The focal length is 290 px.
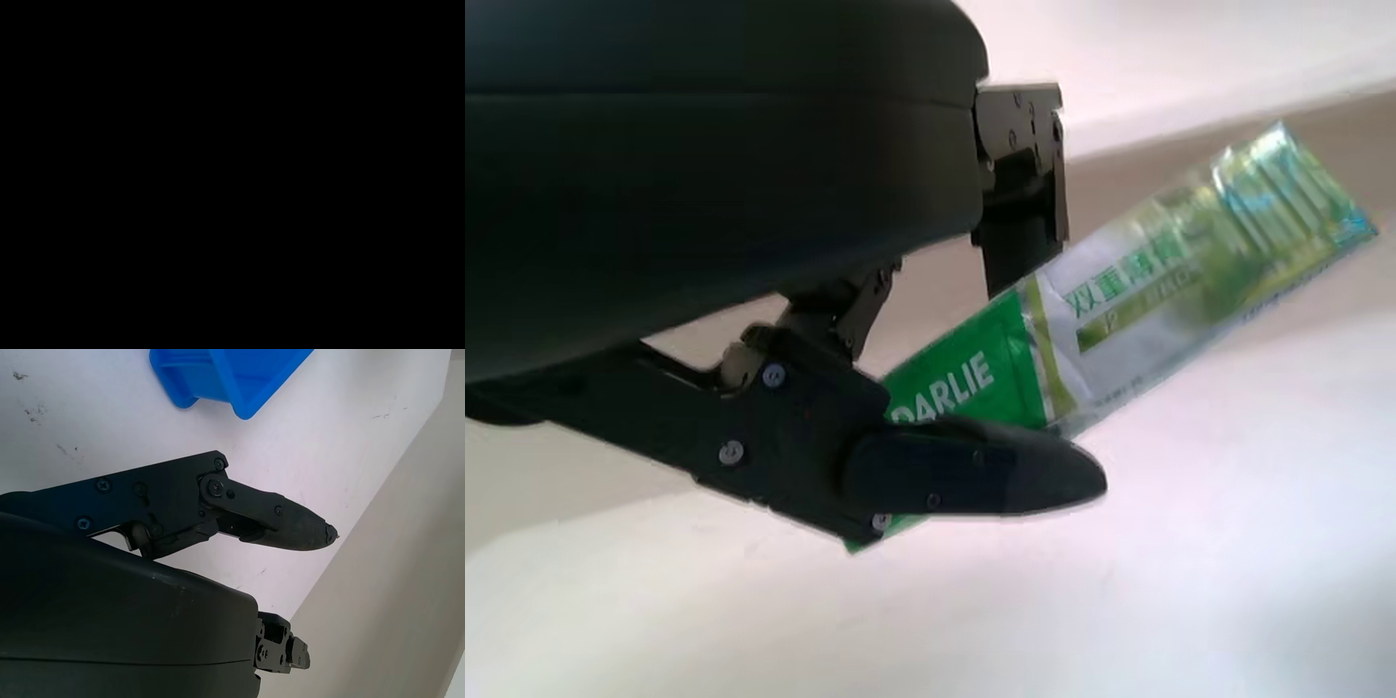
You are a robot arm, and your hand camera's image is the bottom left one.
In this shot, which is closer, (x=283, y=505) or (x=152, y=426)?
(x=283, y=505)

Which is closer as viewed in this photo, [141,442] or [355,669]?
[141,442]

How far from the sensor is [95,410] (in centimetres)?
18.4

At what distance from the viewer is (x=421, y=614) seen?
0.584 meters

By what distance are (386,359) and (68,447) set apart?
1.636 ft

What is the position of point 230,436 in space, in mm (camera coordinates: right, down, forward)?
(-8, -85, 277)

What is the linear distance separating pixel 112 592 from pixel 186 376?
17.6 cm

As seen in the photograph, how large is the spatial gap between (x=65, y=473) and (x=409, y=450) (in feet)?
2.529

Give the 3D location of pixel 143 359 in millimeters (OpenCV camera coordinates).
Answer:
(-65, -112, 194)

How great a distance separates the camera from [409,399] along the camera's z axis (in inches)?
23.50

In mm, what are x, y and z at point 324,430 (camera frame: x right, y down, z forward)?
(121, -131, 399)

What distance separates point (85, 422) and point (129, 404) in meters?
0.033

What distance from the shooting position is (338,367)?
370mm

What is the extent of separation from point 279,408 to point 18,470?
0.249 meters

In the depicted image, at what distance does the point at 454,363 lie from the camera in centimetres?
78.3

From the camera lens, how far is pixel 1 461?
159mm

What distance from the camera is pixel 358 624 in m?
0.576

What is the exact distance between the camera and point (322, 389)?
0.360 m

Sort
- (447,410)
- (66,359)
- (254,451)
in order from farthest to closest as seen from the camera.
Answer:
(447,410) > (254,451) > (66,359)

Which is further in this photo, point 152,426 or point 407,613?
point 407,613

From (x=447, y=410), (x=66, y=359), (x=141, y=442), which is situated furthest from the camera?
(x=447, y=410)

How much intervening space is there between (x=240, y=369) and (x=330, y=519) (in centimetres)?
36.4

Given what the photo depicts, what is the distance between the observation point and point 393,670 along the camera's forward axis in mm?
543
